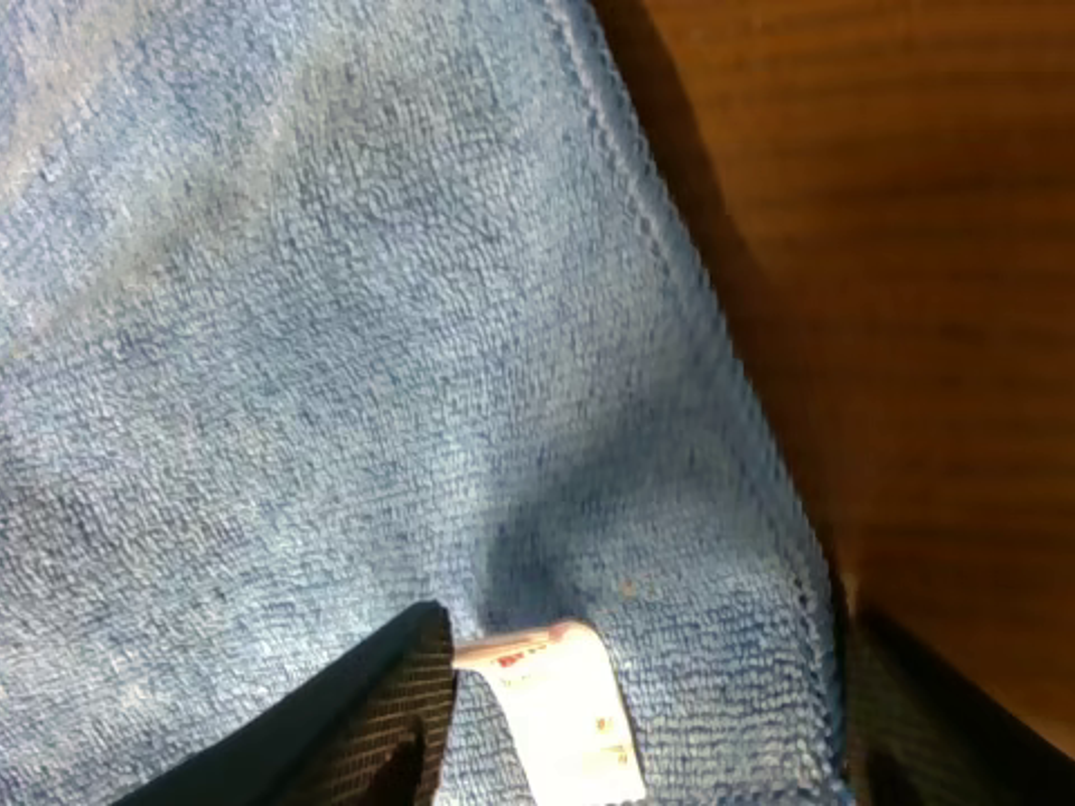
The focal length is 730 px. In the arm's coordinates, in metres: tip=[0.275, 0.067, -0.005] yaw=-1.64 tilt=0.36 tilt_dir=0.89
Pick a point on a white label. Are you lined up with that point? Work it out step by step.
White label: at (565, 706)
Going straight down, the gripper lands at: (655, 648)
Gap right in the image: about -0.013 m
Gap up in the image: about -0.011 m
Image right, in the arm's axes = (cos(yaw), sin(yaw)) = (cos(-1.64), sin(-1.64)) = (-0.069, -0.998)
Image up, in the arm's axes = (-sin(yaw), cos(yaw)) = (0.998, -0.069)
Move = gap right * image right + gap up * image up = -0.013 * (-0.069, -0.998) + (-0.011) * (0.998, -0.069) = (-0.010, 0.014) m
Goal = tip + move = (0.275, 0.067) + (-0.010, 0.014) = (0.265, 0.081) m
Distance to move = sqrt((-0.010)^2 + 0.014^2) = 0.017 m
Lined up (within 0.02 m)? 0.017 < 0.02, so yes
